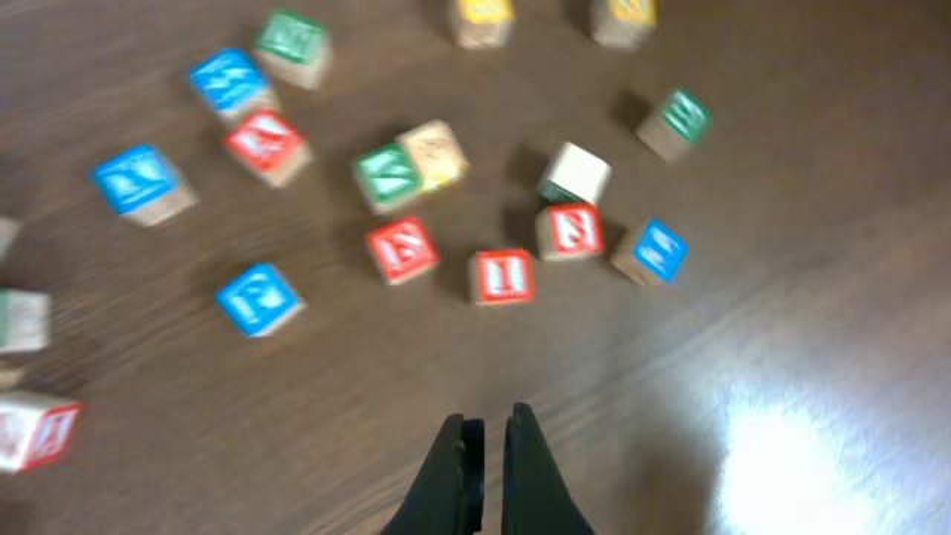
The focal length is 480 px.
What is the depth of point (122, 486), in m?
0.27
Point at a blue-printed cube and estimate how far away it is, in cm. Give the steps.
Location: (229, 80)
Opposite edges: (212, 55), (248, 111)
Size in the image = sqrt((248 - 212)^2 + (111 - 55)^2) = 67 px
True size ≈ 3.9 cm
Depth = focal length * true size / size in the image = 480 * 3.9 / 67 = 27.9 cm
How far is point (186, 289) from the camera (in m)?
0.29
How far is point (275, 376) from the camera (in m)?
0.29
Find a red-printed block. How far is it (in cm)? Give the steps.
Location: (404, 253)
Opposite edges: (375, 263), (429, 237)
Size in the image = sqrt((429 - 375)^2 + (263 - 237)^2) = 60 px
True size ≈ 3.5 cm
Depth = focal length * true size / size in the image = 480 * 3.5 / 60 = 28.0 cm
